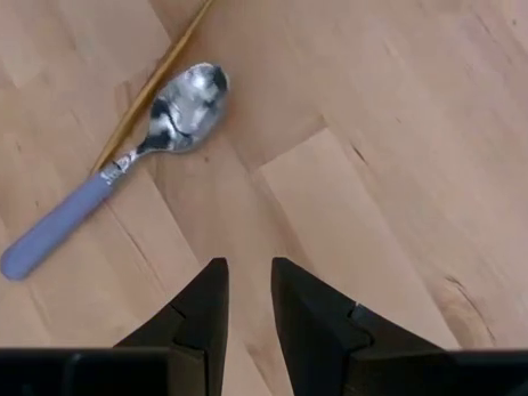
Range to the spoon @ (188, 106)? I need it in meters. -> Approx. 0.180m.
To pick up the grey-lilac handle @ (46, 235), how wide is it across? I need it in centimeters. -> Approx. 1.7cm.
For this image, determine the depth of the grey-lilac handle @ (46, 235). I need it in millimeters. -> Approx. 202mm.
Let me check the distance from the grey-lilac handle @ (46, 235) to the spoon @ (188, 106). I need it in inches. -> Approx. 4.1in.
